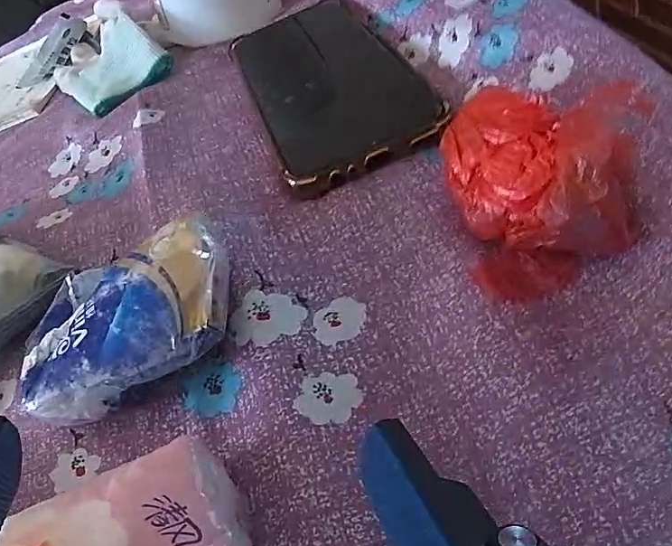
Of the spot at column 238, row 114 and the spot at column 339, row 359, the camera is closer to the spot at column 339, row 359.
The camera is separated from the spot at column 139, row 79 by 32 centimetres.
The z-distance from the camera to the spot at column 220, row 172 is 25 centimetres.
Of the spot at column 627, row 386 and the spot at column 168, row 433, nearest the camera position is the spot at column 627, row 386.
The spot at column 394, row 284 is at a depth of 18 centimetres.
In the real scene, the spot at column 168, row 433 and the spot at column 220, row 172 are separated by 13 centimetres, point to point.
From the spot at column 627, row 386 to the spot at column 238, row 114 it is 22 centimetres.
